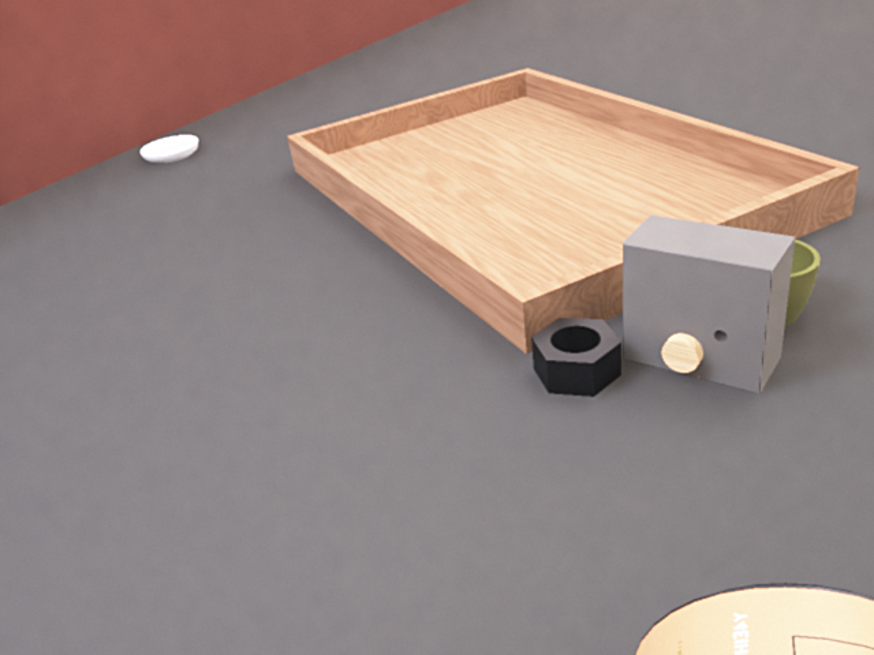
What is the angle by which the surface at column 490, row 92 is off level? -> 90°
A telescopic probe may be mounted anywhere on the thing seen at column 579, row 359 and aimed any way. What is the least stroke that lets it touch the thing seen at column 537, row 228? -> 0.3 inches
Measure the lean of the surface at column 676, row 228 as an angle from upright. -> 90°
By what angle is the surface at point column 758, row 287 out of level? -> 90°
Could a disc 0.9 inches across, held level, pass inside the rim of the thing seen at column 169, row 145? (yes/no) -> yes
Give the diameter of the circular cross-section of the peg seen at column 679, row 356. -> 0.7 inches
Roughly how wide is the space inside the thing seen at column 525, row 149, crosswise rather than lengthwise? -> 9.1 inches
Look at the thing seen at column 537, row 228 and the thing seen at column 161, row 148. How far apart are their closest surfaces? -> 5.2 inches
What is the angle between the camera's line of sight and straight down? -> 58°
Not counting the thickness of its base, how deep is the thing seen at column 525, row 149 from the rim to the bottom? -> 0.9 inches
